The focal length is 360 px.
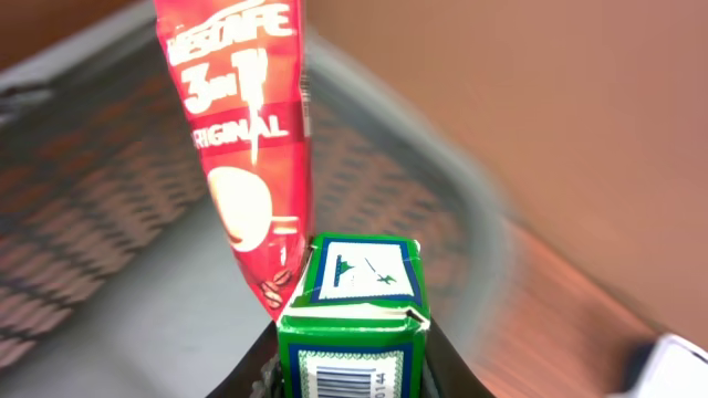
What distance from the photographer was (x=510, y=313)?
543 mm

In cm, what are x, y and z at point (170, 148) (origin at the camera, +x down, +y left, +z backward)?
(-4.7, 16.9, -32.7)

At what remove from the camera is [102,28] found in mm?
223

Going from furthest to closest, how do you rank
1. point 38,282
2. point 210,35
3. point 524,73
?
point 524,73 → point 38,282 → point 210,35

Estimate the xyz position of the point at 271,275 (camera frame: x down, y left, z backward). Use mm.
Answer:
(17, 19, -79)

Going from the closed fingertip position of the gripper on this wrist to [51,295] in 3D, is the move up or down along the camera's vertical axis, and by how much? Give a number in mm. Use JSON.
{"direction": "down", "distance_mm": 51}

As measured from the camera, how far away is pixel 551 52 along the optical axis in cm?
38.9

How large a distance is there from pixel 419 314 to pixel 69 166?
27.9cm

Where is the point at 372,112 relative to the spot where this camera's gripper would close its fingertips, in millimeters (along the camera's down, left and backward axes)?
(-95, -13, -154)

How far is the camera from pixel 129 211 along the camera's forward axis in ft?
1.088

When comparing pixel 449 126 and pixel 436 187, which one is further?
pixel 449 126

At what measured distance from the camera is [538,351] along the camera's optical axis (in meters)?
0.531

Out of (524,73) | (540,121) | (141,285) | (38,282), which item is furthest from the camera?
(540,121)

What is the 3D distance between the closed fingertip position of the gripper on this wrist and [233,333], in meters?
0.349

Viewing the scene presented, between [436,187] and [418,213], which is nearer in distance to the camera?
[436,187]

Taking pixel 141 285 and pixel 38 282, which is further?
pixel 141 285

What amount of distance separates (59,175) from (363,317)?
27.2cm

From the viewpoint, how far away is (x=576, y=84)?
1.305ft

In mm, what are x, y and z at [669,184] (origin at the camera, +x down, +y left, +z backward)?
(-19, -369, -417)

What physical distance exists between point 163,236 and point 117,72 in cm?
22.1

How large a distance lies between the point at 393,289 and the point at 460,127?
1.652 feet

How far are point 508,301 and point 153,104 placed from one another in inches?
20.84

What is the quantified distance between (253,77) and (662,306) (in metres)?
0.725

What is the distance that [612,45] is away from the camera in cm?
35.3

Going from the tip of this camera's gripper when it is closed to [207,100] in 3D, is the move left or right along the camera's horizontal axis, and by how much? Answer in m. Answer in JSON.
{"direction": "left", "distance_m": 0.030}

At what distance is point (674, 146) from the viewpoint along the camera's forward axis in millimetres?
386

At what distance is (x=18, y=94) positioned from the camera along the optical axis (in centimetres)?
20.5
